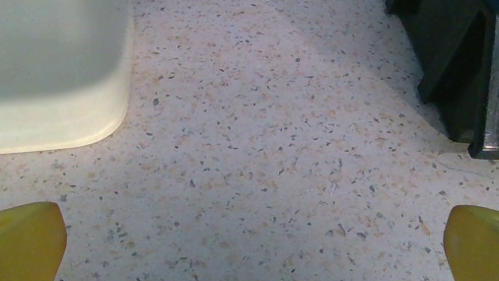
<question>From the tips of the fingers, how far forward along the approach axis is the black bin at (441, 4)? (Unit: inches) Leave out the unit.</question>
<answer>6.3</answer>
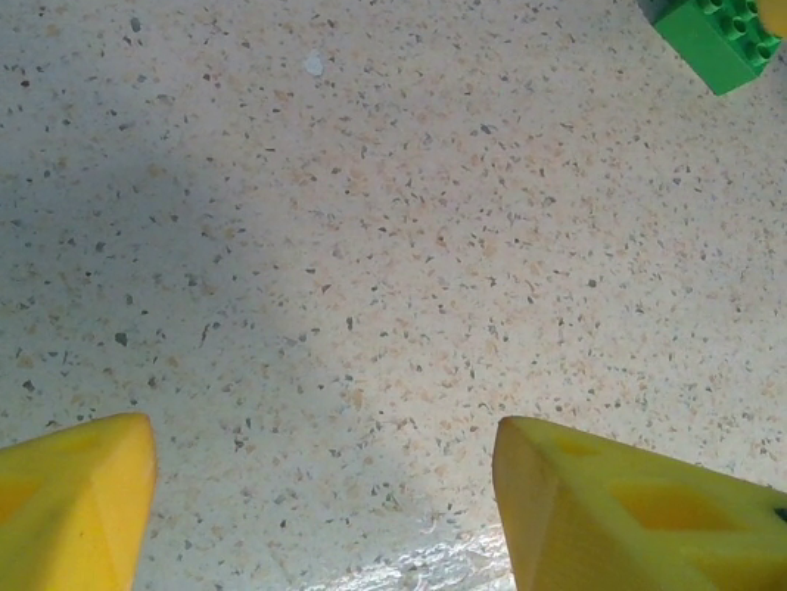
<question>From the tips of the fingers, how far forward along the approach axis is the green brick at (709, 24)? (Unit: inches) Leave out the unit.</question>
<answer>8.0</answer>
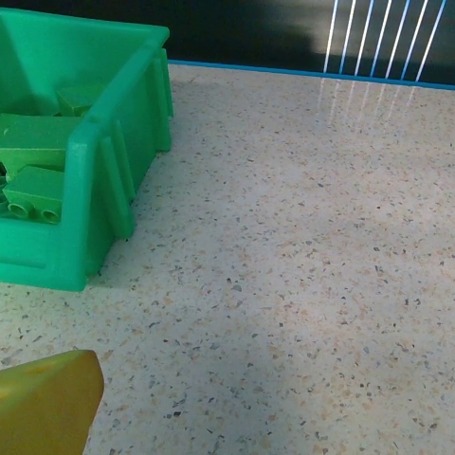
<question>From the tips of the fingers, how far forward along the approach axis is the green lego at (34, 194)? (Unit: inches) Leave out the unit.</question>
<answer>3.6</answer>
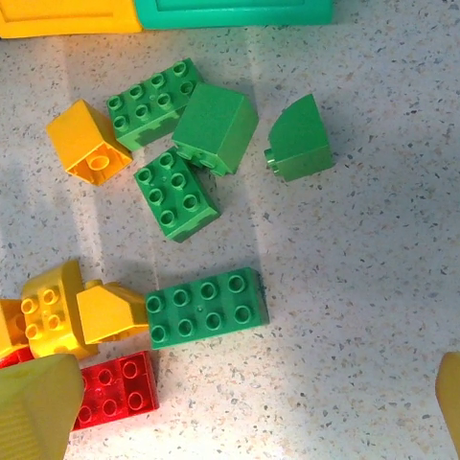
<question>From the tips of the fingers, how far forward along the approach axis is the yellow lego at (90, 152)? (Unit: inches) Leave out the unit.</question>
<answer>6.2</answer>
